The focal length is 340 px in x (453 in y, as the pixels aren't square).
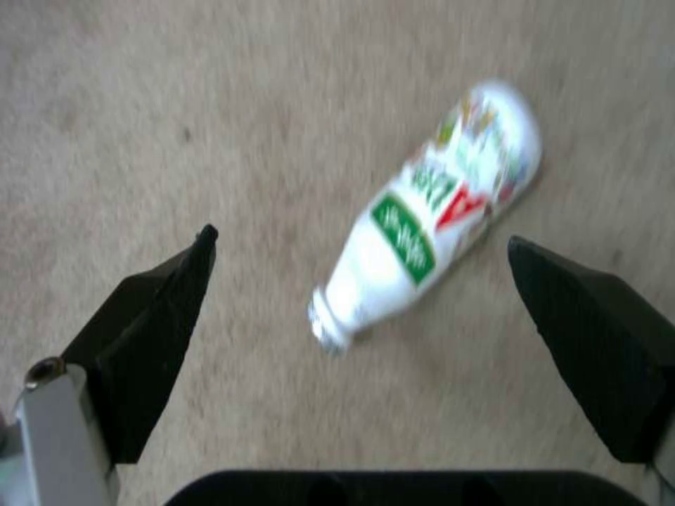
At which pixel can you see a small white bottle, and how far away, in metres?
(422, 225), 0.194 metres

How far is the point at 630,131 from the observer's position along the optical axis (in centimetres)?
20.8

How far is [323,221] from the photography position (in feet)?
0.86

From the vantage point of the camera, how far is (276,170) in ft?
0.94

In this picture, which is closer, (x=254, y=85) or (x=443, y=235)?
(x=443, y=235)

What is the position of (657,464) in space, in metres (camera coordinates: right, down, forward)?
(0.065, 0.032, 0.069)

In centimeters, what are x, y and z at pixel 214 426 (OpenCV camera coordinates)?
(-9.2, 9.8, 25.6)

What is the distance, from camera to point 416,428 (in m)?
0.22

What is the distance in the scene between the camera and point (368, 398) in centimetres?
22.8

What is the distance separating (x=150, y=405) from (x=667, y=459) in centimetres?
11.3

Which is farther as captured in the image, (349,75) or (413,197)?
(349,75)

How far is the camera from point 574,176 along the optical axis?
213 millimetres

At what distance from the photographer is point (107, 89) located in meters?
0.38

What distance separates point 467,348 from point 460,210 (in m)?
0.07

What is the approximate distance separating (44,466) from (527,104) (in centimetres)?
26.8

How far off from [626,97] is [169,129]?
14.76 inches

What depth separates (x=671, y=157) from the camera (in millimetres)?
200
